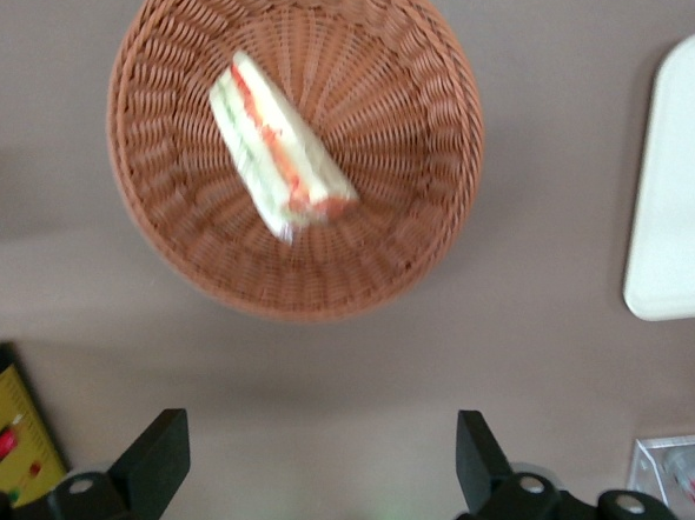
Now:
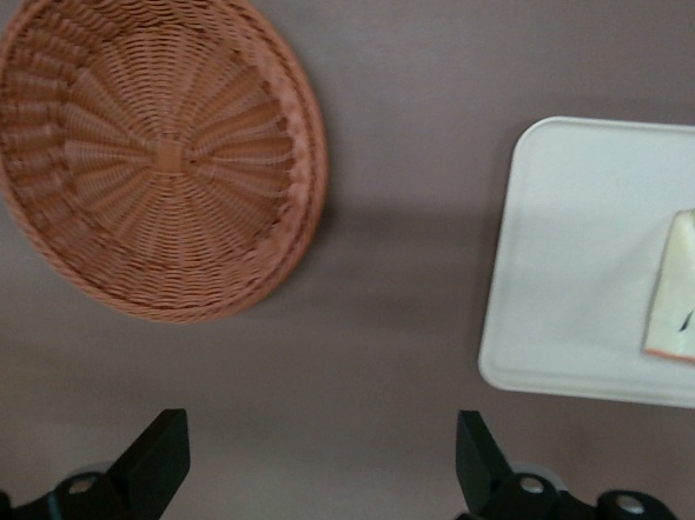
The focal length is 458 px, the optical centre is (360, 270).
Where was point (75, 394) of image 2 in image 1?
[218, 407]
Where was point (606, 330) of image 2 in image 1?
out of view
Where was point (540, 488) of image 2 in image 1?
on the gripper
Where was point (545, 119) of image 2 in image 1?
[691, 37]
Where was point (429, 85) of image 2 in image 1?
[562, 24]
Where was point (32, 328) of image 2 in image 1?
[166, 352]
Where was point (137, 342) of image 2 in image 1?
[275, 346]
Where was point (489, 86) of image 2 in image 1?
[627, 13]
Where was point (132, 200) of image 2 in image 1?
hidden
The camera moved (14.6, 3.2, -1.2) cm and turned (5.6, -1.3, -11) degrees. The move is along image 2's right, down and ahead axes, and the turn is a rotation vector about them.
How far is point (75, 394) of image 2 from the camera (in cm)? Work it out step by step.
In image 1: (218, 407)
Lens distortion: small
Corrected for the turn = (218, 407) rotated by (-5.6, 1.3, 11) degrees = (197, 426)
Shift in x = 197 - 75 = 122 px
Pixels from centre = 197 - 360 = -163 px
Depth = (focal length * move right - pixels from centre * move ahead) / shift = (458 * 14.6 - (-163) * (-1.2)) / 122 = (6686.8 - 195.6) / 122 = 6491.2 / 122 = 53.2 cm
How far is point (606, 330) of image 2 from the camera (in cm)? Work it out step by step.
In image 1: out of view, so can't triangulate
Estimated depth ≈ 44.6 cm
